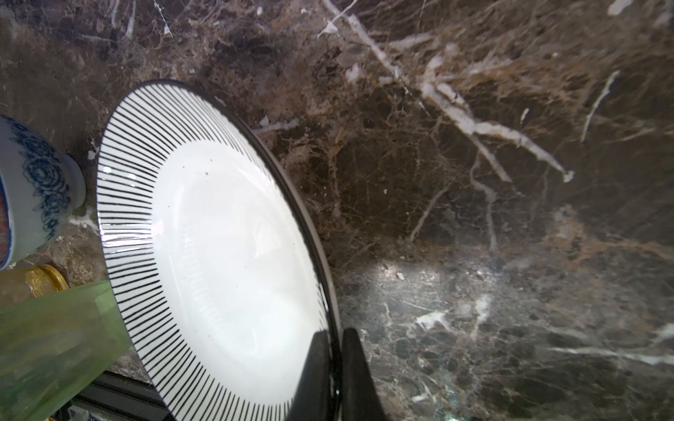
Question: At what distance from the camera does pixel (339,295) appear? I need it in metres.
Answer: 0.157 m.

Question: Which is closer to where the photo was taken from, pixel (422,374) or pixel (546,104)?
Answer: Pixel (546,104).

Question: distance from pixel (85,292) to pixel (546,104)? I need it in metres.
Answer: 0.339 m.

